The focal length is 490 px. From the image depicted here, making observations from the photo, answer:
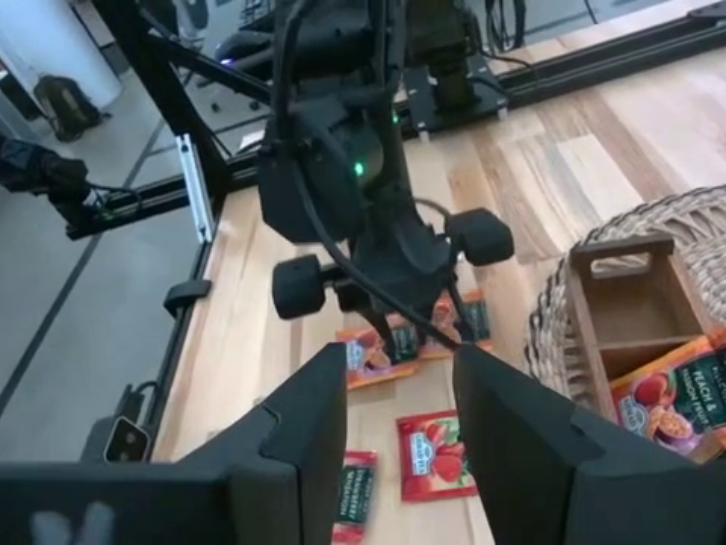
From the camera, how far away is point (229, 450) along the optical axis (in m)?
0.061

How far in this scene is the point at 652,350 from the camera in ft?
1.036

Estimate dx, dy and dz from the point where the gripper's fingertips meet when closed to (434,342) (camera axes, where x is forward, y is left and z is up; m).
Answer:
(0.321, -0.054, -0.042)

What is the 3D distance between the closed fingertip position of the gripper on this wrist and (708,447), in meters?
0.232

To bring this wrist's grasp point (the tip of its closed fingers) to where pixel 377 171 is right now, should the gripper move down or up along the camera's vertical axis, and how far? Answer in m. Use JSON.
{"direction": "up", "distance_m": 0.081}

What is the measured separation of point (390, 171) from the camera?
32.9 cm

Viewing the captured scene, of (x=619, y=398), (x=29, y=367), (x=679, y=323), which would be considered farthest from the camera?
(x=29, y=367)

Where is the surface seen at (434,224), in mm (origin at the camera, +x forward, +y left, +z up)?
(548, -80, 53)

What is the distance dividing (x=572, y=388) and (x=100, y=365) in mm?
1949

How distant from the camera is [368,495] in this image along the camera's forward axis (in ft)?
1.159

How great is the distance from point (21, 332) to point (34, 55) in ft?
8.060

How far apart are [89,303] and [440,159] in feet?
6.897

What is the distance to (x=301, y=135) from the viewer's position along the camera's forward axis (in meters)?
0.257

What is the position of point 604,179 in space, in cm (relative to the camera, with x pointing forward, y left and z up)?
(51.4, -25.1, 9.7)

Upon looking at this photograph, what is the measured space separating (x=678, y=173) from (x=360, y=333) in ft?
1.157

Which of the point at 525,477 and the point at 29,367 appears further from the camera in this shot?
the point at 29,367

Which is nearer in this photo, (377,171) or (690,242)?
(377,171)

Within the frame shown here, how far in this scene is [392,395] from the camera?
1.344 feet

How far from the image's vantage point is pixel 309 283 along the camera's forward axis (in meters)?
0.363

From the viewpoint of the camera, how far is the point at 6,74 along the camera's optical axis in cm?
369.5

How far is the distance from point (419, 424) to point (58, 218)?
3.231 metres

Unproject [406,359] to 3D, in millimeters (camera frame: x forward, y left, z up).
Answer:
(424, -37, -75)

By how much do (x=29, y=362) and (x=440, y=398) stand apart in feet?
7.292

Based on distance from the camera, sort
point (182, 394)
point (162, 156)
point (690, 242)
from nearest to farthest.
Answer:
point (690, 242)
point (182, 394)
point (162, 156)

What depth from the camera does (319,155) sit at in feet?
0.847

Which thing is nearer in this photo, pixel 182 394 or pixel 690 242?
pixel 690 242

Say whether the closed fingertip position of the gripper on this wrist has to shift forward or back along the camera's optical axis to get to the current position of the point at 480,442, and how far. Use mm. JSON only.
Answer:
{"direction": "back", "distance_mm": 20}
